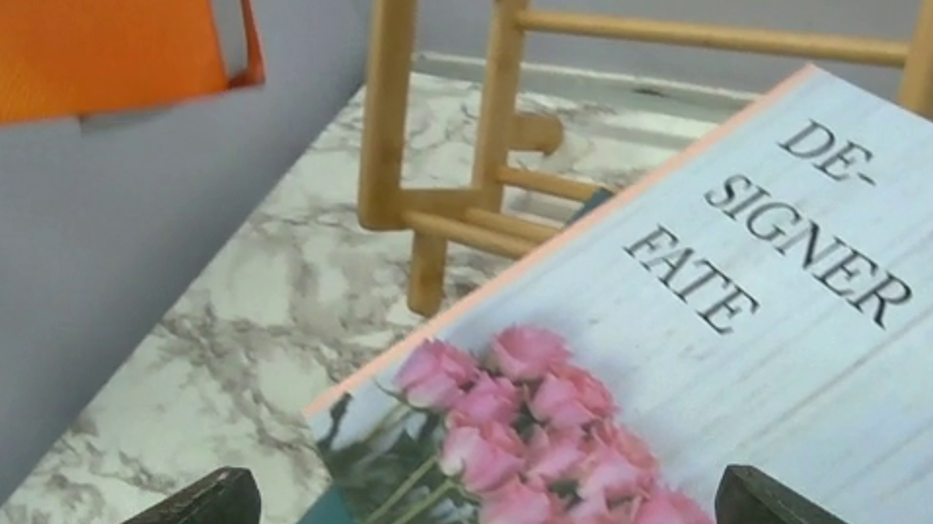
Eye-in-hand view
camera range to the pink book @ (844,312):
23.1 cm
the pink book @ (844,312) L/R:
right
